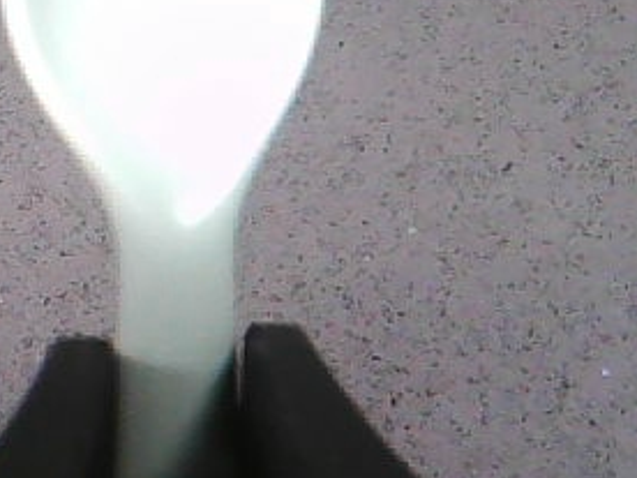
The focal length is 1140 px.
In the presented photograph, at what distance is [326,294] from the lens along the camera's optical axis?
18.32 inches

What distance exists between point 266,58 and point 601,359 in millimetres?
373

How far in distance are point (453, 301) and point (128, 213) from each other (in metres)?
0.366

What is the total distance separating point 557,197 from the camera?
500 mm

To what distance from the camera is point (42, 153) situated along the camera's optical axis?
46.3cm

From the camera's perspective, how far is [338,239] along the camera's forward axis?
47.6cm

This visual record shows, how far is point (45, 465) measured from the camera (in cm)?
9.0

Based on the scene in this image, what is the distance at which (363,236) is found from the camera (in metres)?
0.478

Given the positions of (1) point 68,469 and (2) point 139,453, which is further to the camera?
(2) point 139,453

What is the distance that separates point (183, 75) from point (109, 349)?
3.0cm

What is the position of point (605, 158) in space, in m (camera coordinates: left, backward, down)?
(-0.122, -0.512, -0.036)

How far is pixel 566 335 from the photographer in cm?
47.7

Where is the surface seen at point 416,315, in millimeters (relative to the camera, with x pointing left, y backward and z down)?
(-38, -469, 30)

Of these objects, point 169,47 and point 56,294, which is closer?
point 169,47

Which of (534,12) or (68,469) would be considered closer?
(68,469)

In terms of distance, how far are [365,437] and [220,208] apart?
32 mm

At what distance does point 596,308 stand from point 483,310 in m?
0.046

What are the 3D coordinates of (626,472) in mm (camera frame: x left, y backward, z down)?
(-113, -460, 86)

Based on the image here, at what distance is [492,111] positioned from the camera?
51.1 centimetres

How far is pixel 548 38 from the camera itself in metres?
0.531

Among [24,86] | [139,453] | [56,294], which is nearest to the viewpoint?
[139,453]

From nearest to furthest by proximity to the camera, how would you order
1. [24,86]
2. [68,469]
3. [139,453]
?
1. [68,469]
2. [139,453]
3. [24,86]

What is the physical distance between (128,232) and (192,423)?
0.066 ft
